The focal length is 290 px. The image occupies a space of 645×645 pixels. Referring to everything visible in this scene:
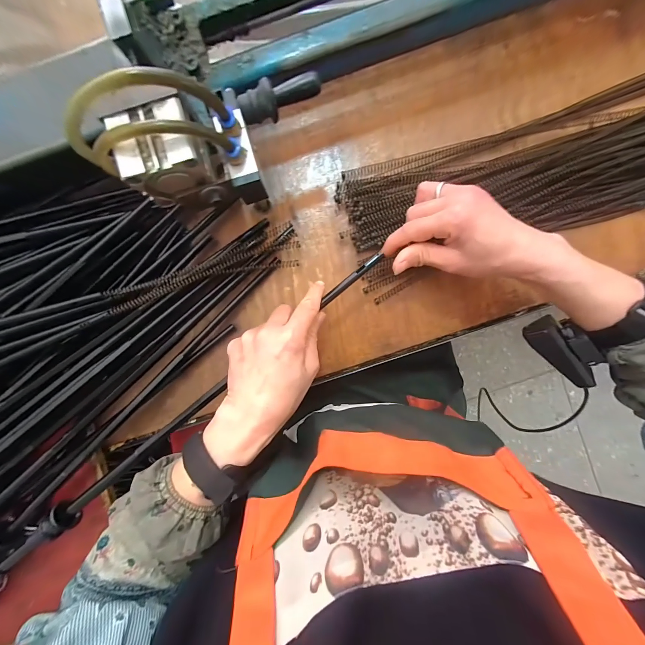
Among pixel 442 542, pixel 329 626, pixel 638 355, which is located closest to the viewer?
pixel 329 626

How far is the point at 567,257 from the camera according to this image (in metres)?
0.245

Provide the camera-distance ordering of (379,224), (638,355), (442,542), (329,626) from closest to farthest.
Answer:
(329,626) < (442,542) < (638,355) < (379,224)

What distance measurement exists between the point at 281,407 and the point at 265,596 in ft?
0.380

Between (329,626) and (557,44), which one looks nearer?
(329,626)

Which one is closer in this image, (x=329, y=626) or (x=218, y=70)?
(x=329, y=626)

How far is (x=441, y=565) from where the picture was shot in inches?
6.37

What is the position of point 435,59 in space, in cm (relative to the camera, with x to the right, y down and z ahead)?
(12.8, -29.8, 32.9)

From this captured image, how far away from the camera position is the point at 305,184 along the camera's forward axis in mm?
344

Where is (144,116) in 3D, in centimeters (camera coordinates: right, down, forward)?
(-11.5, -13.3, 18.8)

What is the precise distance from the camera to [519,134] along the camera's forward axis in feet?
1.091

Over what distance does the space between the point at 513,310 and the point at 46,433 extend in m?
0.540

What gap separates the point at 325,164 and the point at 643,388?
1.231ft

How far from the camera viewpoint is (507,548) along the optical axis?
0.150 m

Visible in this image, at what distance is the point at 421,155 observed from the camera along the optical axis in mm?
336

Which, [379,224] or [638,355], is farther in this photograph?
[379,224]

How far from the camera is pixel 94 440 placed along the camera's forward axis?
0.320 meters

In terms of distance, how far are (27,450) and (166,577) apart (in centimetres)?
21.8

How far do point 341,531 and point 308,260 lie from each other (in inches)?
10.53

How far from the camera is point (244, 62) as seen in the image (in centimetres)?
25.6

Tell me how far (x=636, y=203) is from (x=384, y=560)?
1.443ft

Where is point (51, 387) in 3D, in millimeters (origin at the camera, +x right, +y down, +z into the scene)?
(-294, 71, 316)

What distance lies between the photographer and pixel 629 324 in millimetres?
233
